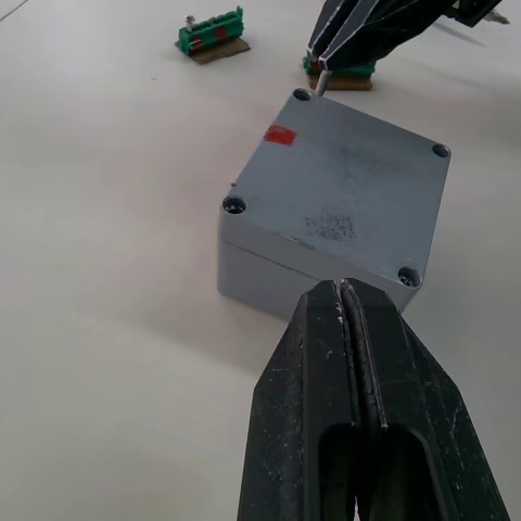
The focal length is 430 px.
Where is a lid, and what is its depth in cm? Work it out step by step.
Pixel: (341, 188)
Endpoints: (257, 151), (434, 222)
Size in the image = sqrt((434 - 257)**2 + (222 - 151)**2) = 191 px
Actual size ~ 6.5 cm
Depth = focal length * actual size / size in the image = 430 * 6.5 / 191 = 14.6 cm
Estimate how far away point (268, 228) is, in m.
0.127
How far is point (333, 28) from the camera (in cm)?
15.3
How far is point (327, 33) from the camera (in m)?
0.155
